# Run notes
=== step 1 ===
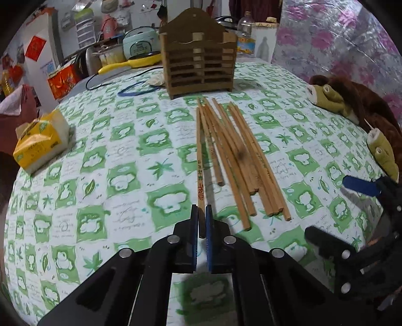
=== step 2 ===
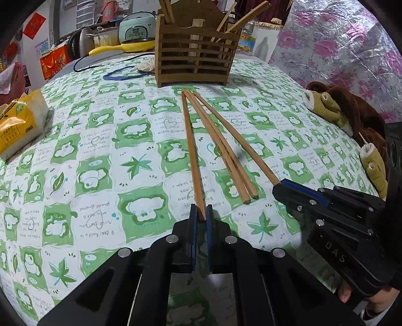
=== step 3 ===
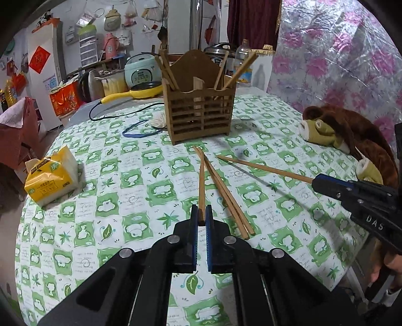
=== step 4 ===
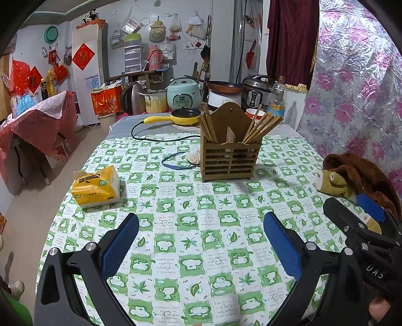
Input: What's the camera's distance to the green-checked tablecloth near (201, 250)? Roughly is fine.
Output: around 11 inches
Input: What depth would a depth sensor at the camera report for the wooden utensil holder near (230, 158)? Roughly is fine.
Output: around 15 inches
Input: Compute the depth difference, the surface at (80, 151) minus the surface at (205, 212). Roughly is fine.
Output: around 43 inches
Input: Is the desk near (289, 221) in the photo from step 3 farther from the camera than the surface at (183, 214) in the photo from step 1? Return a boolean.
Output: true
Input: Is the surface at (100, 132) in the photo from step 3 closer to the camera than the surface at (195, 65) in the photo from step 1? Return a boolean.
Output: false
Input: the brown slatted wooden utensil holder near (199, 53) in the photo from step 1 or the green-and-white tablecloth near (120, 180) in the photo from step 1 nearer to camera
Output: the green-and-white tablecloth
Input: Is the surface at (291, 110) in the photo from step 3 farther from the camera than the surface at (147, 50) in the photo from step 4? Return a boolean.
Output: false
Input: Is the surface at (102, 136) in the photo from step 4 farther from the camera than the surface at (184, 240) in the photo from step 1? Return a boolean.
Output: true
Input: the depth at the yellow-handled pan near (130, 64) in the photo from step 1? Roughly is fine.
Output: around 19 inches
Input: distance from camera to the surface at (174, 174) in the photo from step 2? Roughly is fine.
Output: around 6 inches
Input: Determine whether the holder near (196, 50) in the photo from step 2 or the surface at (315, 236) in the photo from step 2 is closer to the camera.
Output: the surface at (315, 236) in the photo from step 2
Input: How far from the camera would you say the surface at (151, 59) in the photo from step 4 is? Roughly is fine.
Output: around 61 inches
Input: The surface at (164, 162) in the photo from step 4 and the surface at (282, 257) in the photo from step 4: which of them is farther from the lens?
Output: the surface at (164, 162) in the photo from step 4
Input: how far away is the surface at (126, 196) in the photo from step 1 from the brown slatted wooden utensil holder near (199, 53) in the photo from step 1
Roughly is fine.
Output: around 11 inches
